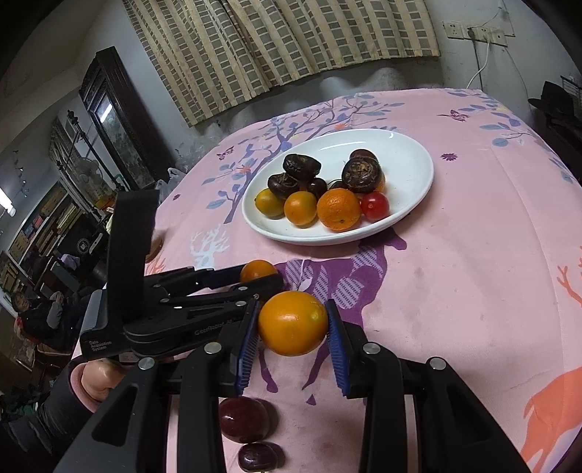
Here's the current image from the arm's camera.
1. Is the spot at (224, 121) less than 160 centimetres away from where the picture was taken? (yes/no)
Yes.
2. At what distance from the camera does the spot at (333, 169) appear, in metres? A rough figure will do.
Roughly 0.33 metres.
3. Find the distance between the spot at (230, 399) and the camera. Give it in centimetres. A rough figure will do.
The depth is 13 centimetres.
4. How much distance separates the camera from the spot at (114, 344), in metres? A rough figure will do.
0.09 metres from the camera.
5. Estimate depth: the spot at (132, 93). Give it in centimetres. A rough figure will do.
That's 107 centimetres.
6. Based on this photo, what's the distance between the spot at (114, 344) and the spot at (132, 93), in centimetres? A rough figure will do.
The distance is about 180 centimetres.
